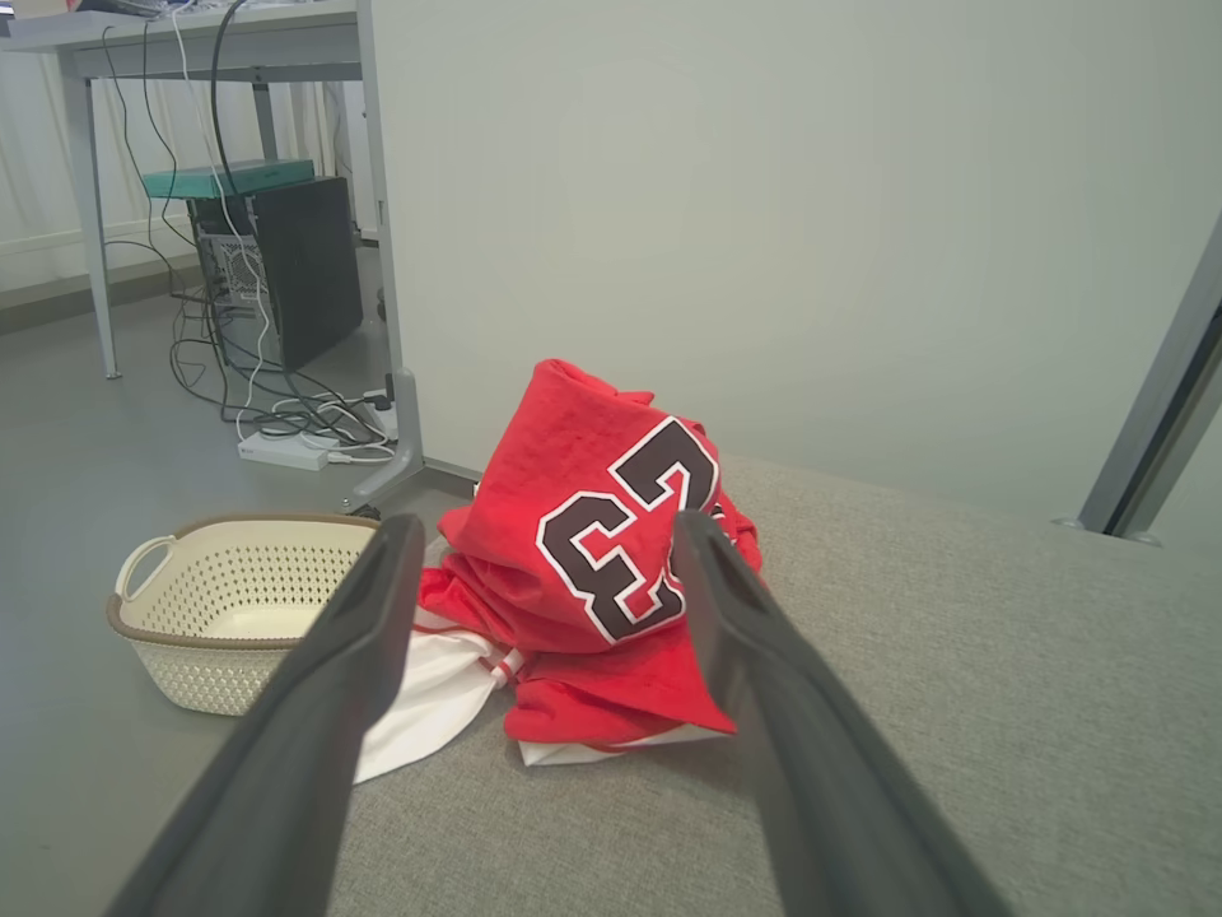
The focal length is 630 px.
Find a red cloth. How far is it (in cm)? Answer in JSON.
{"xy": [555, 581], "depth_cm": 25.5}
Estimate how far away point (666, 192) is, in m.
0.76
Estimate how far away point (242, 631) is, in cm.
85.6
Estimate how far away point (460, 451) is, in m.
1.11
